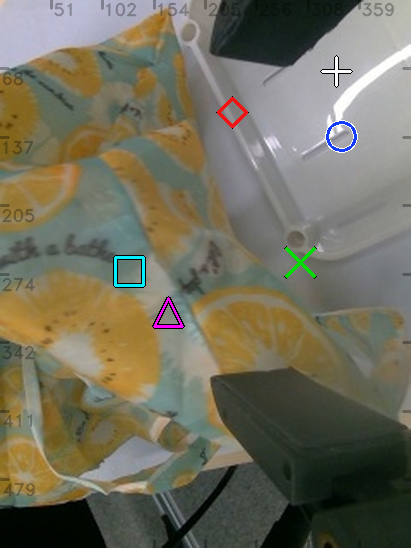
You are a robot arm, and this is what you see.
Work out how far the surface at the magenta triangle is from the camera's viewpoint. Roughly 4.8in.
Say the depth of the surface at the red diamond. Its depth is about 9.9in.
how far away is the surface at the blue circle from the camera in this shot About 9.9in from the camera.
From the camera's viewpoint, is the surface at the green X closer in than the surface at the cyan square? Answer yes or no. No.
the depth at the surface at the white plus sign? 9.6in or so.
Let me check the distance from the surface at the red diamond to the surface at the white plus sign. Around 3.0in.
